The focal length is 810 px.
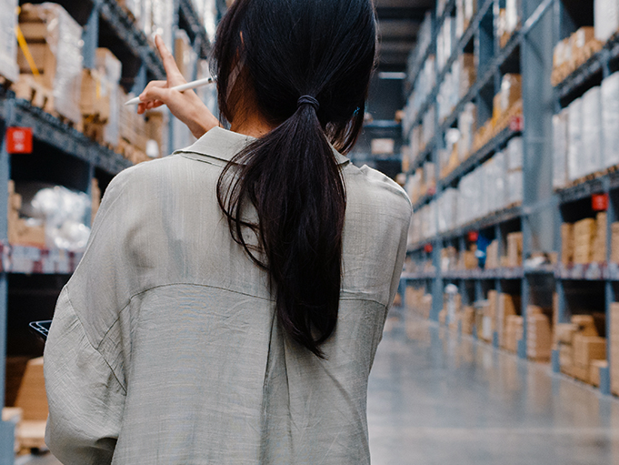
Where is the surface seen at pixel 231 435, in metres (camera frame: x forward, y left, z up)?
(0.91, 0.09, -0.22)

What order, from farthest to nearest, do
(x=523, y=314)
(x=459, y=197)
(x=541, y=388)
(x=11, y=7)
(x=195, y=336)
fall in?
(x=459, y=197), (x=523, y=314), (x=541, y=388), (x=11, y=7), (x=195, y=336)

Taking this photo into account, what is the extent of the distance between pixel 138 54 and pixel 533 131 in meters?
4.85

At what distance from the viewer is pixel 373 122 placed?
1006 inches

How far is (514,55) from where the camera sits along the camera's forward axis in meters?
10.5

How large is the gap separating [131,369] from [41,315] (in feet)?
17.4

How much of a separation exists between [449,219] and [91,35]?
36.2ft

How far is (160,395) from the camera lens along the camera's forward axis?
901mm

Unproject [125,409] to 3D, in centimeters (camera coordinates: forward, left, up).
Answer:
(92, 21, -20)

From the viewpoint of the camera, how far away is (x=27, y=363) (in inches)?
177

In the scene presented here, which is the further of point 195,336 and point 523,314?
point 523,314

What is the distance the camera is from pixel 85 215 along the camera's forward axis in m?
5.01

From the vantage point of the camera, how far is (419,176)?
20.1m

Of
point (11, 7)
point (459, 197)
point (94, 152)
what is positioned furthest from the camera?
point (459, 197)

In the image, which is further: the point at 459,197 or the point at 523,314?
the point at 459,197

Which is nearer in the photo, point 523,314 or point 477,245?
point 523,314

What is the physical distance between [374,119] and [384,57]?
2005 mm

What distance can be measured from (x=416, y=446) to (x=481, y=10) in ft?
30.2

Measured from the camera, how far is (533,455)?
4358mm

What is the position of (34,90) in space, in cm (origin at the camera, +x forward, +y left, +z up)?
(413, 143, 74)

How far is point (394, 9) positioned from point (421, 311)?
7638mm

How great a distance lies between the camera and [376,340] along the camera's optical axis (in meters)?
1.05

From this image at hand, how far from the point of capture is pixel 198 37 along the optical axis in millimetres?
10039
